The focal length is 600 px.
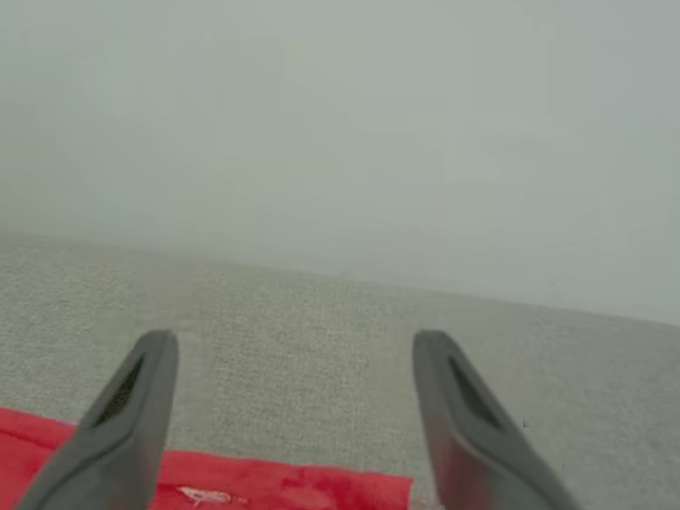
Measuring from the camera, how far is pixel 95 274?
1.215ft

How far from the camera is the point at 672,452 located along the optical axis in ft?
0.93

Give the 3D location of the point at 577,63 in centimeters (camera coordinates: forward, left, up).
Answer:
(51.0, -18.8, 15.2)

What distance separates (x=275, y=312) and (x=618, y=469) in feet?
0.63

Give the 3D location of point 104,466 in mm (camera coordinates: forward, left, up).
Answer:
(76, 32, -28)

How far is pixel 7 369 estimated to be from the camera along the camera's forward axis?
0.888ft

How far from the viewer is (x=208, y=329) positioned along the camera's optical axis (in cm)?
32.5

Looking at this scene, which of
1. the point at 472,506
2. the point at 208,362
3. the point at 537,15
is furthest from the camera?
the point at 537,15

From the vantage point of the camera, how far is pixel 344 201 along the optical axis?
0.58 meters

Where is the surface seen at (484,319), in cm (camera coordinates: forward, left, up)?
(38.3, -9.0, -4.1)

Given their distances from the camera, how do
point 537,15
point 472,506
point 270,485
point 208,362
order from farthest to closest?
point 537,15 → point 208,362 → point 270,485 → point 472,506

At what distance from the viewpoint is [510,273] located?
59.3cm

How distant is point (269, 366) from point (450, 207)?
321 millimetres

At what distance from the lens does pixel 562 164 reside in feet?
1.79

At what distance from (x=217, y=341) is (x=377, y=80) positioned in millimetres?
305

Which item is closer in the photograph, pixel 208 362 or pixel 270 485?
pixel 270 485

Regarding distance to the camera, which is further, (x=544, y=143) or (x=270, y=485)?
(x=544, y=143)

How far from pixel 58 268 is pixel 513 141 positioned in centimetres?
38.5

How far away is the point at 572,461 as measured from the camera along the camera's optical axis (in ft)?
0.87

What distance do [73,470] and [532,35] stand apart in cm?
51.0

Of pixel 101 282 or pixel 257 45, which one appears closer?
pixel 101 282

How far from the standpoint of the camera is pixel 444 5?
501mm

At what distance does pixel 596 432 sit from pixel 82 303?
282mm
